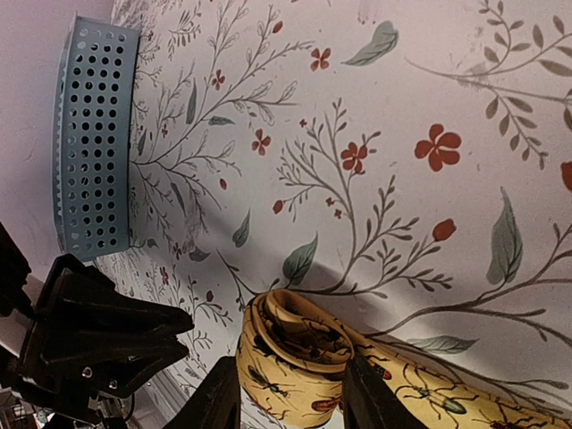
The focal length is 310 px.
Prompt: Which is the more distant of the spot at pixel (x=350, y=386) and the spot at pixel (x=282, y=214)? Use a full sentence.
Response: From the camera's viewpoint, the farther of the spot at pixel (x=350, y=386) and the spot at pixel (x=282, y=214) is the spot at pixel (x=282, y=214).

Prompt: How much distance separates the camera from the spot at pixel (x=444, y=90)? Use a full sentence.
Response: In camera coordinates, the spot at pixel (x=444, y=90) has a depth of 9 centimeters.

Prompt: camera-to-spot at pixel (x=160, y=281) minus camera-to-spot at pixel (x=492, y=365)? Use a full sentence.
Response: The depth of the spot at pixel (x=160, y=281) exceeds that of the spot at pixel (x=492, y=365) by 19 centimeters.

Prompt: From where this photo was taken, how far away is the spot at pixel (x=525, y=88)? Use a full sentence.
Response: The scene depth at the spot at pixel (x=525, y=88) is 7 centimeters.

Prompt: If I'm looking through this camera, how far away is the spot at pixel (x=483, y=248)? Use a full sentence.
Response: Along the camera's viewing axis, the spot at pixel (x=483, y=248) is 9 centimeters out.

